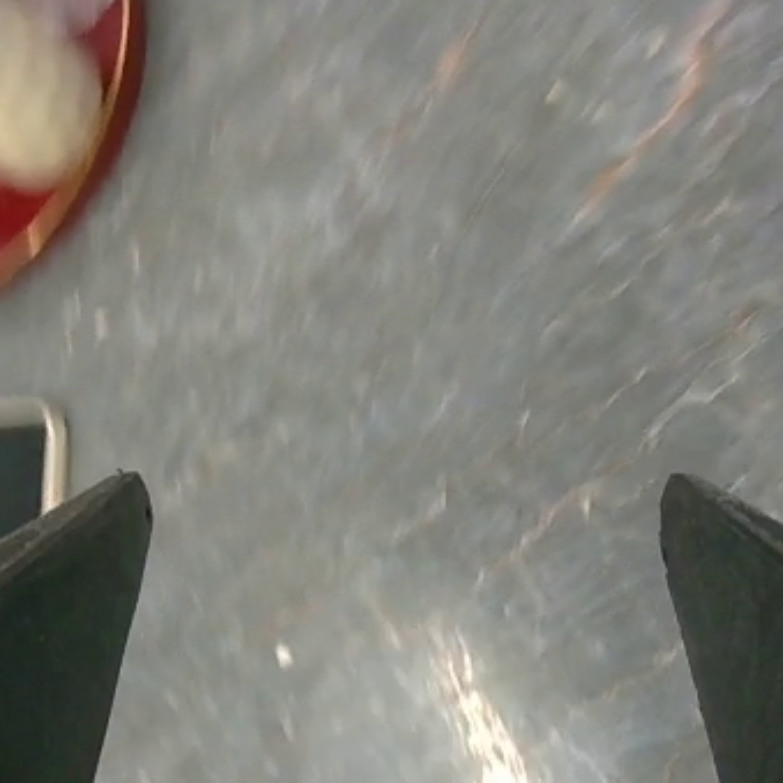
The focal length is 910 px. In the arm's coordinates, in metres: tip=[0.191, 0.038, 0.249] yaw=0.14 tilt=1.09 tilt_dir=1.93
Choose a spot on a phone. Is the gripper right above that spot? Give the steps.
Phone: pixel (5, 476)
Going straight down, the gripper lands at: (633, 520)
Error right in the picture ≈ -0.326 m
Error up in the picture ≈ 0.027 m
Picture right, in the arm's axes = (cos(yaw), sin(yaw)) = (cos(0.14), sin(0.14)) = (0.990, 0.140)
Picture up, in the arm's axes = (-sin(yaw), cos(yaw)) = (-0.140, 0.990)
Move = error right × picture right + error up × picture up = -0.326 × (0.990, 0.140) + 0.027 × (-0.140, 0.990) = (-0.327, -0.019) m
Target = tip + move = (0.191, 0.038) + (-0.327, -0.019) = (-0.136, 0.019) m
Length of the move = √((-0.327)² + (-0.019)²) = 0.328 m
Lined up (within 0.02 m)? 0.328 ≥ 0.02, so no
